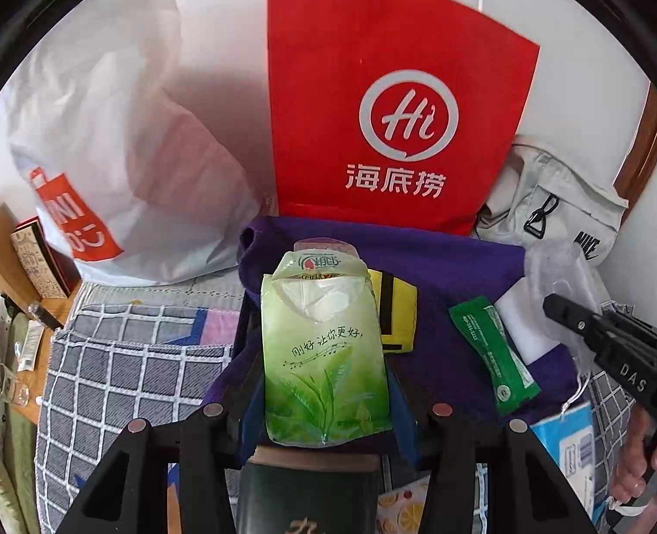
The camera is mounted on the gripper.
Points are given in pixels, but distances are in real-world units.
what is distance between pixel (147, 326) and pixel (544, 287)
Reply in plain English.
Measured in 3D, the distance from pixel (147, 326) to pixel (544, 287) is 13.8 inches.
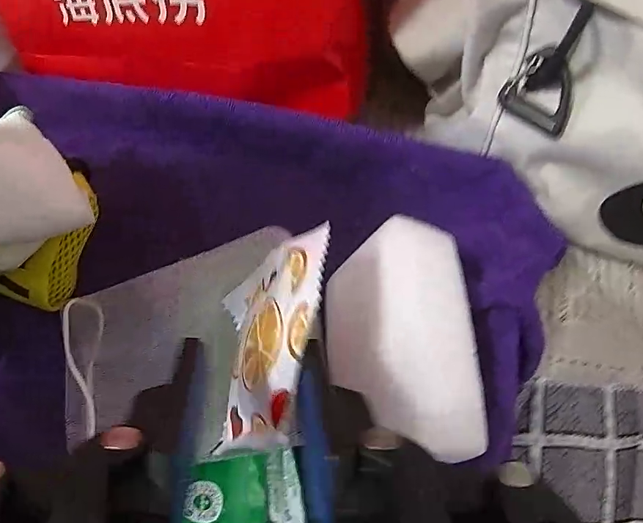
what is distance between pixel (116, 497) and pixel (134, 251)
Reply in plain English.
Measured in 3D, the distance from pixel (116, 497) to pixel (134, 251) is 6.1 inches.
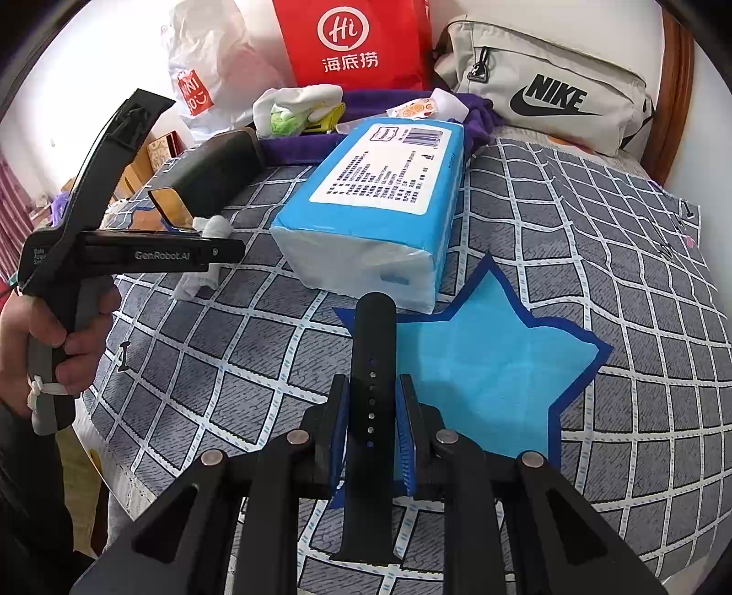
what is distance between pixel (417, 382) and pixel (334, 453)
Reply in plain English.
Measured in 3D, the distance from pixel (417, 382) to pixel (334, 453) is 2.8 inches.
